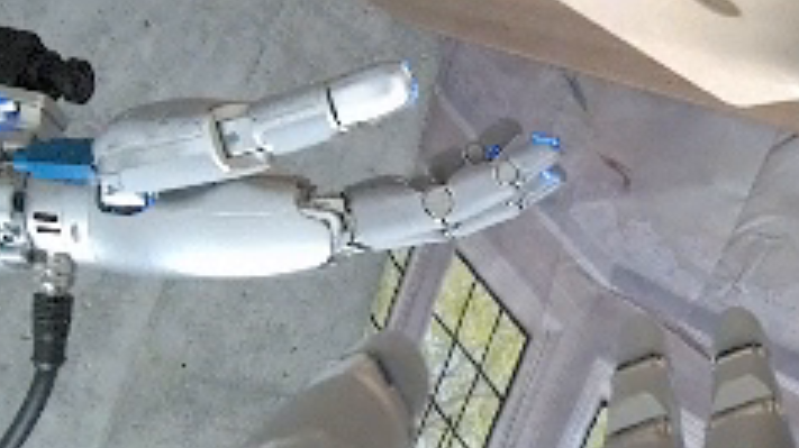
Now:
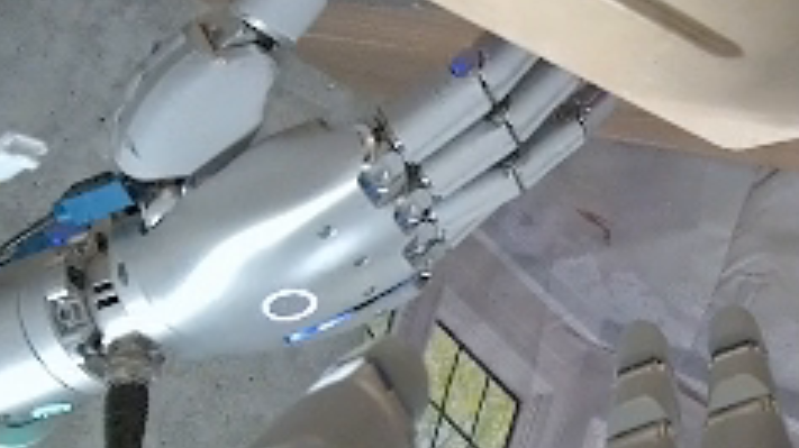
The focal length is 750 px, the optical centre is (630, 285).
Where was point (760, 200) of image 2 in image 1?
[778, 163]
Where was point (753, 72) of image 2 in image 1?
[751, 33]
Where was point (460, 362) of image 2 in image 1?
[475, 291]
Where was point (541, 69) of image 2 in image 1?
[563, 11]
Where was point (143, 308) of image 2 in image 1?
moved
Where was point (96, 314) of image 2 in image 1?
moved
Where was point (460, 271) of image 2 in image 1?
hidden
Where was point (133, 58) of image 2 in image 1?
out of view
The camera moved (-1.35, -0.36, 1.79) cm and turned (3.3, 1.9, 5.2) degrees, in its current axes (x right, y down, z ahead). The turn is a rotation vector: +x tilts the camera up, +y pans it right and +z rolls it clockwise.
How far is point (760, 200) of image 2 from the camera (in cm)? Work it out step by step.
Match in image 1: (778, 163)
Lens distortion: small, but non-square pixels can throw off triangulation
Depth by eye: about 71.2 cm
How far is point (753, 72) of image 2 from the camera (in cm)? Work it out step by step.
Match in image 1: (751, 33)
Lens distortion: small, but non-square pixels can throw off triangulation
Depth by eye: about 22.4 cm
